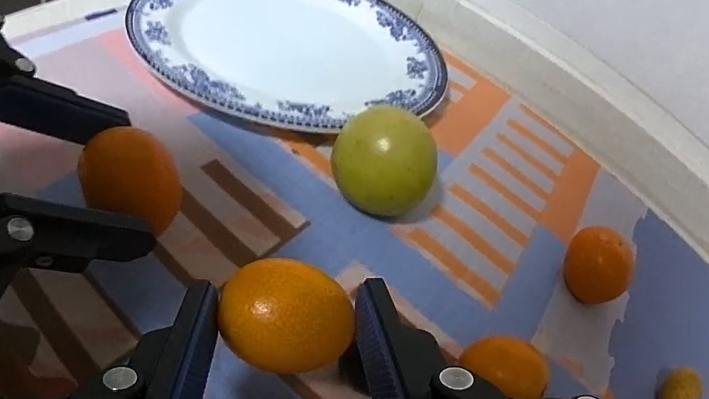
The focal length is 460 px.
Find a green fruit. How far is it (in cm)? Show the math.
Position in the image: (385, 154)
Edges: (358, 208), (411, 114)
Size in pixels = sqrt((411 - 358)^2 + (208 - 114)^2) = 108 px
Physical size: about 4.7 cm
Depth = focal length * physical size / size in pixels = 460 * 4.7 / 108 = 20.0 cm
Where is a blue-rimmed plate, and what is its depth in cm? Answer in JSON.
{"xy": [298, 49], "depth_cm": 30.0}
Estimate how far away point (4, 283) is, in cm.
9.3
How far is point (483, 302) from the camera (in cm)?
18.6
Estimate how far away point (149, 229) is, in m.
0.136
